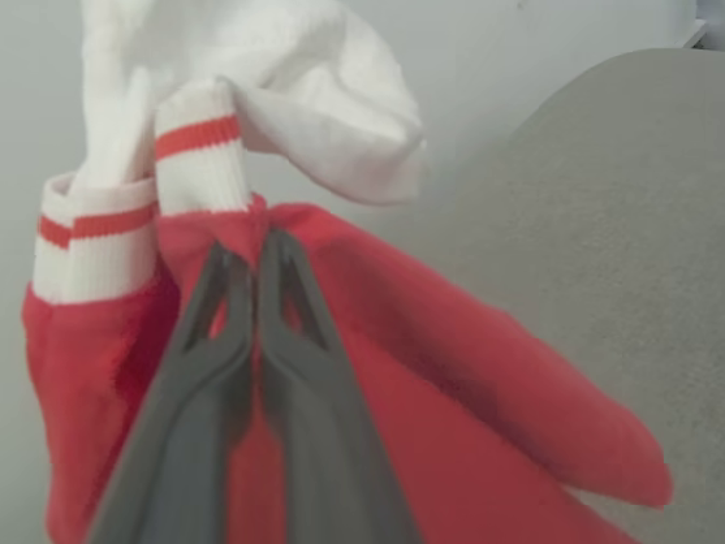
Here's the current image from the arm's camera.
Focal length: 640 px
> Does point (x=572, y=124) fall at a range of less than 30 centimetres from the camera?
No
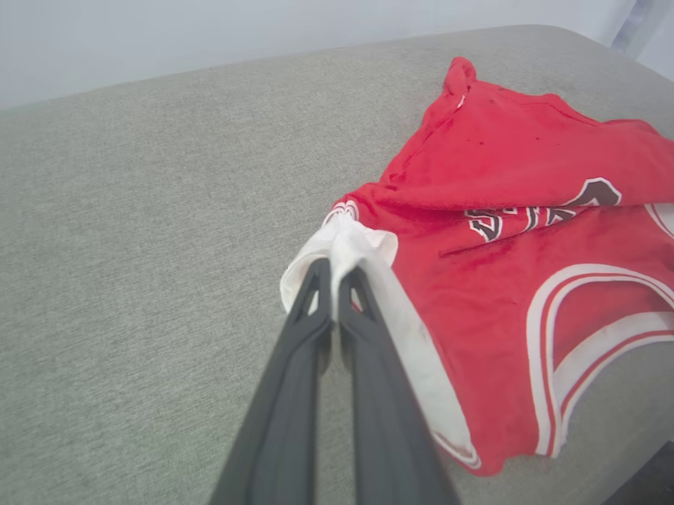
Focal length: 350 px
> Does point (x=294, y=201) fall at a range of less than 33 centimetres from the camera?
Yes
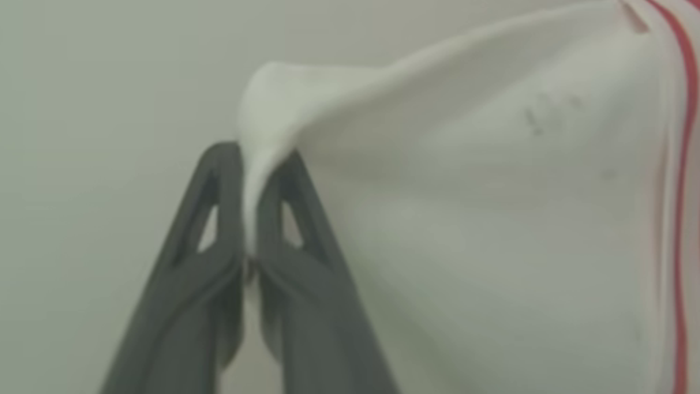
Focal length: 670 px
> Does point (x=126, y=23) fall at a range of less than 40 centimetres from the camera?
Yes
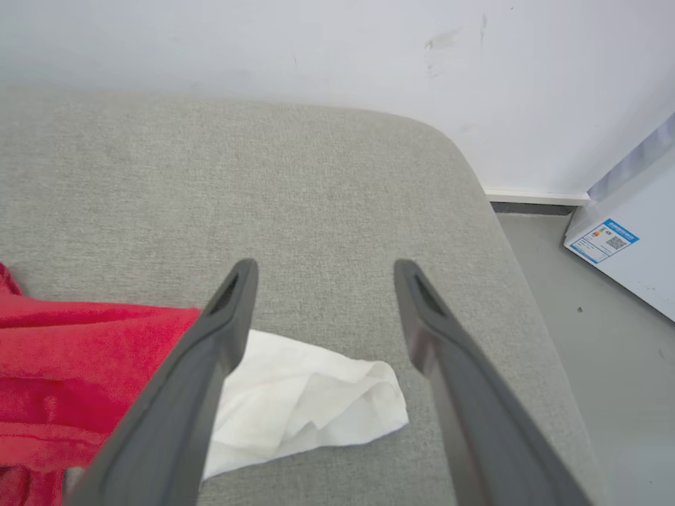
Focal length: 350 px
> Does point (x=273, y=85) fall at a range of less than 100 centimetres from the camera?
Yes
